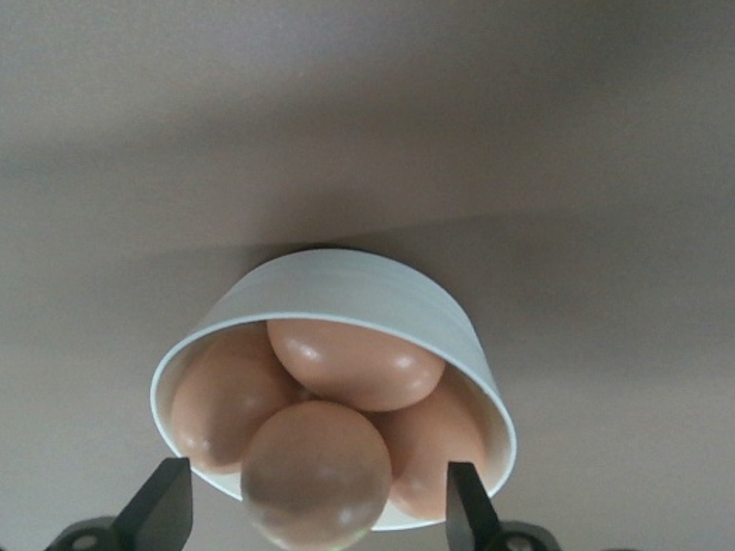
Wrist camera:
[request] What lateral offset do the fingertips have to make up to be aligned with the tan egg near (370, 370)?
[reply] 1.4 cm right, approximately.
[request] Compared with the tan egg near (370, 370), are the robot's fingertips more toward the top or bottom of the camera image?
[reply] The robot's fingertips are closer to the bottom edge than the tan egg near (370, 370).
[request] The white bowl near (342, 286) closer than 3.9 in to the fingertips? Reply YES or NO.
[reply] YES
